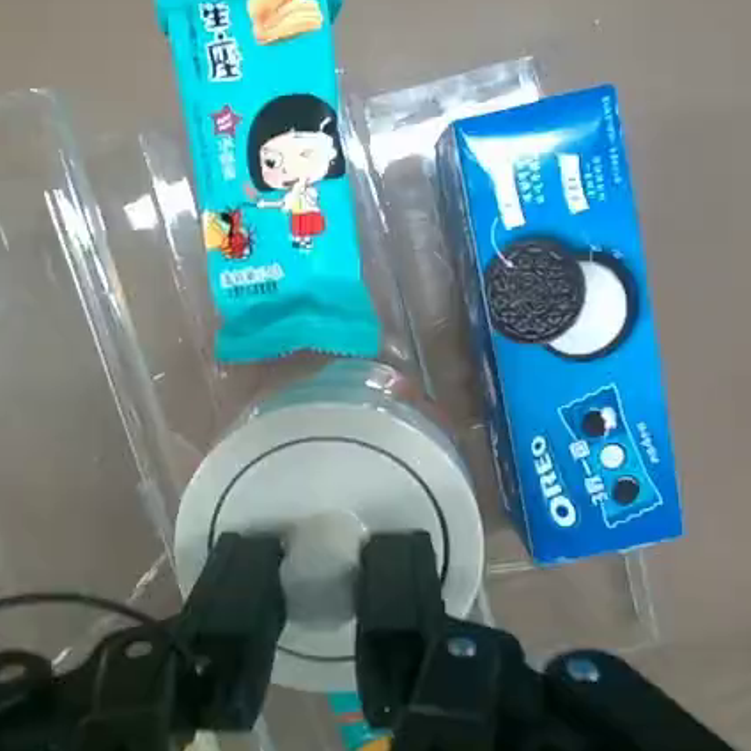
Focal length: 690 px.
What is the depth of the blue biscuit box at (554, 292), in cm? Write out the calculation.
Real size ≈ 17.3 cm
Edges: (522, 106), (599, 553)
Size in pixels = √((599 − 522)² + (553 − 106)²) = 454 px
Depth = focal length × real size / size in pixels = 690 × 17.3 / 454 = 26.3 cm
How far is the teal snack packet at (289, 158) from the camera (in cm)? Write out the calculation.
Real size ≈ 4.4 cm
Edges: (195, 170), (343, 152)
Size in pixels = √((343 − 195)² + (170 − 152)²) = 149 px
Depth = focal length × real size / size in pixels = 690 × 4.4 / 149 = 20.4 cm
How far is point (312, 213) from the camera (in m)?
0.21
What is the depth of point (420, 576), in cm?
13.6
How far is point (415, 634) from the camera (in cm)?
11.7
